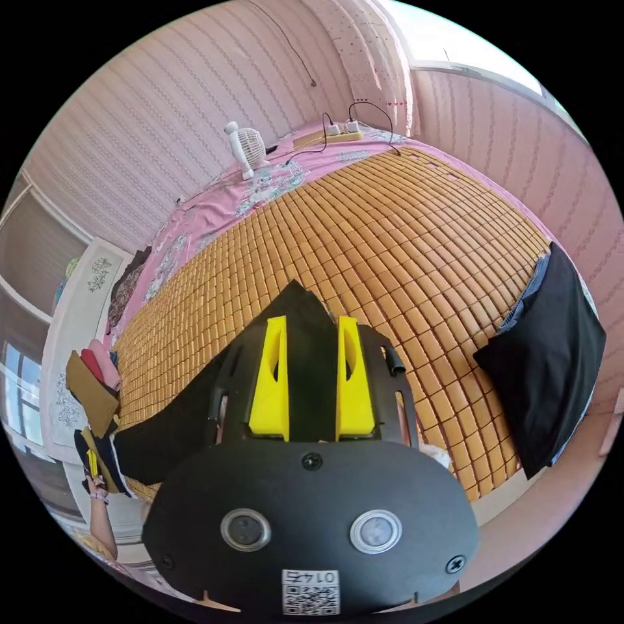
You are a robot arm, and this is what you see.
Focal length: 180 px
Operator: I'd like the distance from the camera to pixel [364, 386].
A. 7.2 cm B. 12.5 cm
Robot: A.
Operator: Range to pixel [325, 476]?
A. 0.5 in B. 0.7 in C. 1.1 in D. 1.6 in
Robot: D.
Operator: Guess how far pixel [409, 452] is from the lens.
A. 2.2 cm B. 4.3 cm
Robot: B.
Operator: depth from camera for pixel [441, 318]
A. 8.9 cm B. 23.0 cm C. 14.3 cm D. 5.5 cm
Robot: B.
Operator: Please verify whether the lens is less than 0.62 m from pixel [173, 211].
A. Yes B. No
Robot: B.
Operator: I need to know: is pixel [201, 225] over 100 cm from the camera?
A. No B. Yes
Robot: A.
